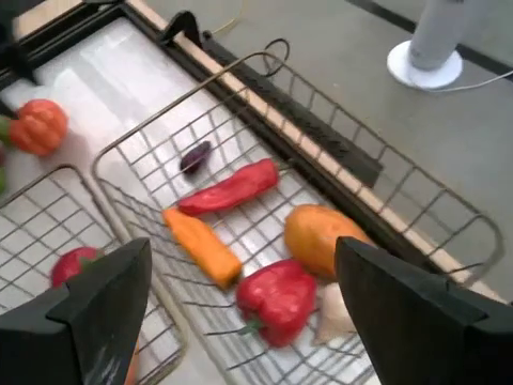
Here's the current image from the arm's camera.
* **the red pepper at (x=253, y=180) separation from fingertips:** 29.7 cm.
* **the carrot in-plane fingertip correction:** Left: 0.4 cm, then down: 13.9 cm.
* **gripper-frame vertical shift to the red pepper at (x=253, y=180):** Down: 7.0 cm.
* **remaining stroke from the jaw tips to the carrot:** 22.3 cm.
